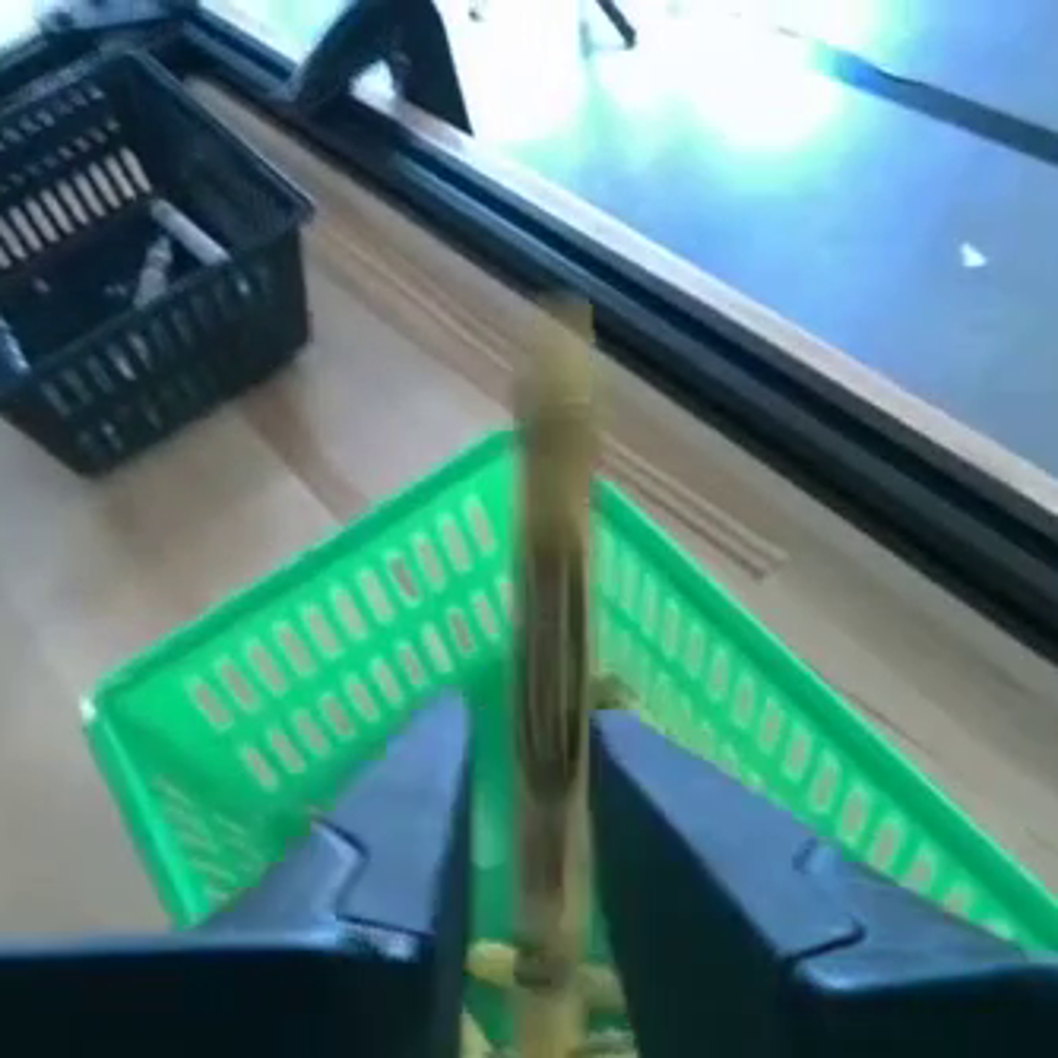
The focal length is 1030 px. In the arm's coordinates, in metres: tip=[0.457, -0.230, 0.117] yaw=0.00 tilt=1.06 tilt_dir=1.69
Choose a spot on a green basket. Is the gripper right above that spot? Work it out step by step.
Green basket: pixel (235, 723)
Where the gripper would land: (567, 783)
Offset right in the image ~ -0.078 m
Offset up in the image ~ 0.061 m
Image right, in the arm's axes = (cos(yaw), sin(yaw)) = (cos(0.00), sin(0.00)) = (1.000, 0.000)
Image up, in the arm's axes = (-sin(yaw), cos(yaw)) = (0.000, 1.000)
Move = offset right * image right + offset up * image up = -0.078 * (1.000, 0.000) + 0.061 * (0.000, 1.000) = (-0.078, 0.061) m
Target = tip + move = (0.457, -0.230) + (-0.078, 0.061) = (0.379, -0.169) m
Distance to move = sqrt((-0.078)**2 + 0.061**2) = 0.099 m
Lined up (within 0.02 m)? 0.099 >= 0.02, so no
